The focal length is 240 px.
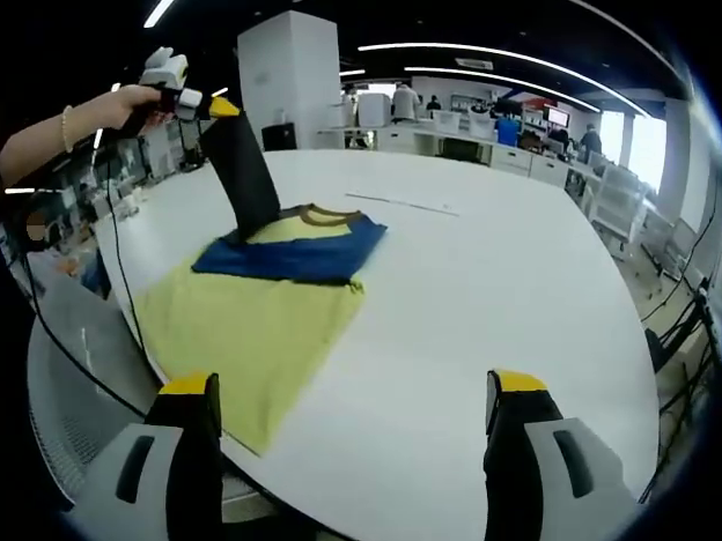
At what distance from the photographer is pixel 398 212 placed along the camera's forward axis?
0.525 metres

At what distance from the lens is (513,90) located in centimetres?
388.2

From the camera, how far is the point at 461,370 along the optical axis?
0.731 ft

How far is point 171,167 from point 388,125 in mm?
5236

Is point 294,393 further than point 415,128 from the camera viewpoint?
No

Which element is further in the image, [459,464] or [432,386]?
[432,386]

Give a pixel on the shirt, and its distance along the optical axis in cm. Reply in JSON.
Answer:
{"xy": [290, 259], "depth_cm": 38.1}

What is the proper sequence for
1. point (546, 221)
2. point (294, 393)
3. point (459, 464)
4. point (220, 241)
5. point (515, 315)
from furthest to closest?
point (546, 221)
point (220, 241)
point (515, 315)
point (294, 393)
point (459, 464)

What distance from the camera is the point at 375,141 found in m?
2.381

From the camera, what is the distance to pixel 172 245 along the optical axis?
46.8cm

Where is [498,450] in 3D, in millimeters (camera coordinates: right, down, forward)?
(48, 61, 57)

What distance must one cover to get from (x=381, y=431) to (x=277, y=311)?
0.639 ft

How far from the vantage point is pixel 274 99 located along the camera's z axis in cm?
242.2

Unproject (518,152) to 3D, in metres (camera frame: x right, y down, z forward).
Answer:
(1.446, -1.070, 1.697)

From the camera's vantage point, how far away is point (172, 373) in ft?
0.697

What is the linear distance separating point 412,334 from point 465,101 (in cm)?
674.4

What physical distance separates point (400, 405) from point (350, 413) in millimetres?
47

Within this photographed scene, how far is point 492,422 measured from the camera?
0.246 feet

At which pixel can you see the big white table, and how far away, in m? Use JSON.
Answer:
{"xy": [485, 303], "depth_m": 0.296}
